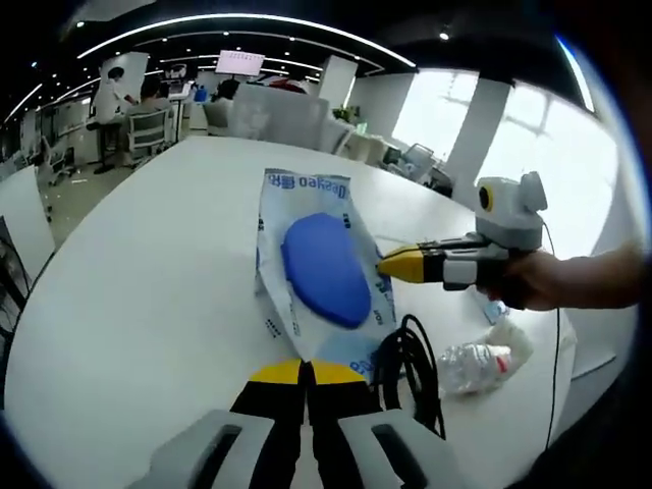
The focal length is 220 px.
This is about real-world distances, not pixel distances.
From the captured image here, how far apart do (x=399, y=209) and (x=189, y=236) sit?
0.43 m

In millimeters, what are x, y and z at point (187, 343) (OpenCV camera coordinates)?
(-122, 82, 164)

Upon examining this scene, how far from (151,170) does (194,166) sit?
0.405 ft

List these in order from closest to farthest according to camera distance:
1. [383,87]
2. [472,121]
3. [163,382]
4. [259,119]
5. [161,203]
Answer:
[163,382] < [161,203] < [259,119] < [472,121] < [383,87]

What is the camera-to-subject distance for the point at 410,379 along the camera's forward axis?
172 mm

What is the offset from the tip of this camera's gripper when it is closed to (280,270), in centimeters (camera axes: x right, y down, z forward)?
(-2.7, -4.0, 4.3)

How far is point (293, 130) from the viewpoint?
0.89 metres

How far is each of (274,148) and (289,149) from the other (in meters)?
0.05

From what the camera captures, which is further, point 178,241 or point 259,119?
point 259,119

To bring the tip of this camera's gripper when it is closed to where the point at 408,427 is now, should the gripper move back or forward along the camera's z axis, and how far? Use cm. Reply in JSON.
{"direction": "back", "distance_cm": 7.7}

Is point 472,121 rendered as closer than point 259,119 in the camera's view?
No

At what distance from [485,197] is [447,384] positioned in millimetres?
209

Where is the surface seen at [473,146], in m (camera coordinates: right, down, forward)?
(1.871, -1.337, 1.850)

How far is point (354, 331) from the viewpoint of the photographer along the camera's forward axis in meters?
0.17

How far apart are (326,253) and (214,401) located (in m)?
0.17

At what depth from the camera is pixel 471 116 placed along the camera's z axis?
1756 millimetres

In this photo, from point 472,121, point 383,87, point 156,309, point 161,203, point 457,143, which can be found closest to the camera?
point 156,309

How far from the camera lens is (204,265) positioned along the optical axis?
0.772ft

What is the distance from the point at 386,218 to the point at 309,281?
305 mm

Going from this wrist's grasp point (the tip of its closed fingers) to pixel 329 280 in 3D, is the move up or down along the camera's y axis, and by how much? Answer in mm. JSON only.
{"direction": "up", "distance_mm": 31}

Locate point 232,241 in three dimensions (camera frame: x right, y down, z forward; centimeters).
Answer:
(-11.5, -2.0, 27.5)

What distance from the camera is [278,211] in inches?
7.62

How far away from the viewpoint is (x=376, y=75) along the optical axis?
11.780ft

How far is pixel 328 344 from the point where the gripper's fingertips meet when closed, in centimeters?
3.0

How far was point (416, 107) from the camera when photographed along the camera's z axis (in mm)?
2772

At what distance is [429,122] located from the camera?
2.57 m

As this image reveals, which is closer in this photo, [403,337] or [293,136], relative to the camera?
[403,337]
